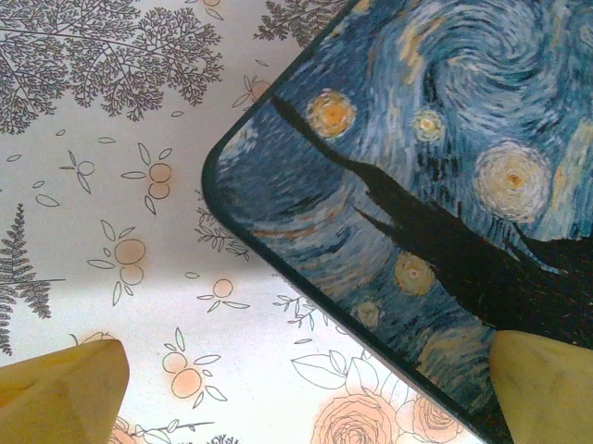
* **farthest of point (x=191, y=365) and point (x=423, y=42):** Point (x=191, y=365)
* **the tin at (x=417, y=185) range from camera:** 9.6 cm
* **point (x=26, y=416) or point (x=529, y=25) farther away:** Point (x=529, y=25)
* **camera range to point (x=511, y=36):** 10.6 cm
